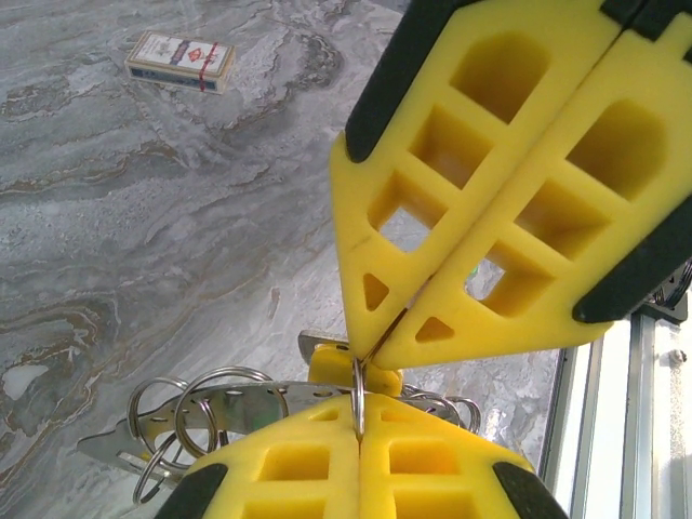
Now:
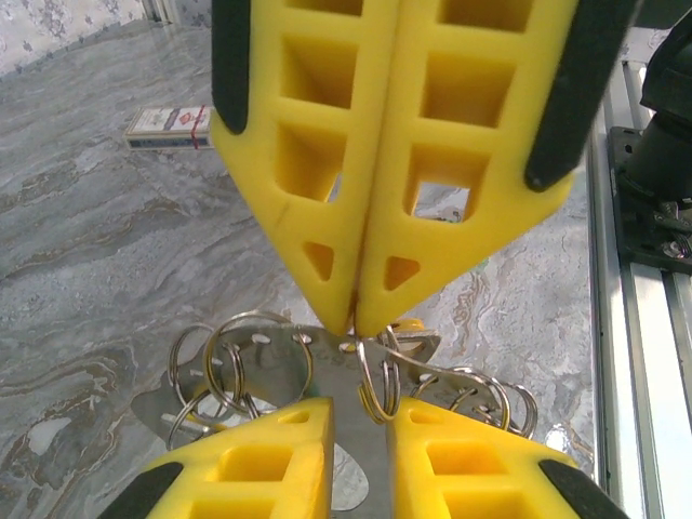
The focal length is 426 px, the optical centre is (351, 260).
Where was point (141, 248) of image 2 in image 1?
[133, 194]
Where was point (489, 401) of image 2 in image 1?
moved
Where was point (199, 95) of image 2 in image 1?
[210, 27]
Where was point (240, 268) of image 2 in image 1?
[234, 236]
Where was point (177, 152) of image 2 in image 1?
[181, 91]
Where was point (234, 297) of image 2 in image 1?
[224, 266]
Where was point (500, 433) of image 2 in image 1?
on the gripper
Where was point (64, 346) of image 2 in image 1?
[45, 289]
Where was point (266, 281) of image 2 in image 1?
[259, 255]
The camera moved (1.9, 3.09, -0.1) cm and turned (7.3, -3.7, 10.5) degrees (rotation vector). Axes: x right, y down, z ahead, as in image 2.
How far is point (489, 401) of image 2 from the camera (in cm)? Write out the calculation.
Match in image 1: it moved, so can't triangulate
Estimated depth: about 11.4 cm
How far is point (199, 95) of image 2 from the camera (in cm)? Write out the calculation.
Match in image 1: (210, 27)
Lens distortion: small
With the camera's turn undone = (210, 27) rotated by (-7.3, 3.7, -10.5) degrees = (214, 121)
Disparity in y = 121 - 95 = 26 px
Pixels from centre = 121 - 260 = -139 px
Depth = (focal length * move down - pixels from centre * move ahead) / disparity = (426 * 3.09 - (-139) * (-0.1)) / 26 = (1316.34 - 13.9) / 26 = 1302.44 / 26 = 50.1 cm
